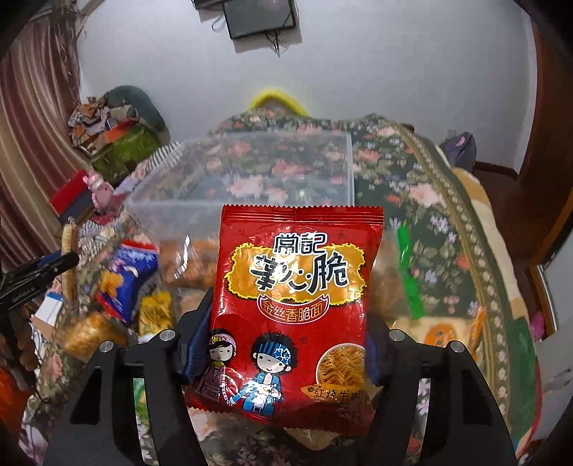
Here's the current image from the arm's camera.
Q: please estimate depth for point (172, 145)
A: 87.8 cm, roughly.
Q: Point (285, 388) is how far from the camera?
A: Roughly 7.2 cm.
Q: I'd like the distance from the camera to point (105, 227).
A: Approximately 63.6 cm.
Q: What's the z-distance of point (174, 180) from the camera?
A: About 29.2 cm from the camera.
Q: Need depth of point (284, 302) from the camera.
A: I'd say 9.0 cm.
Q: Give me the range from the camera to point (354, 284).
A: That's 8.9 cm.
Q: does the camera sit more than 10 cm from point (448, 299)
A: yes
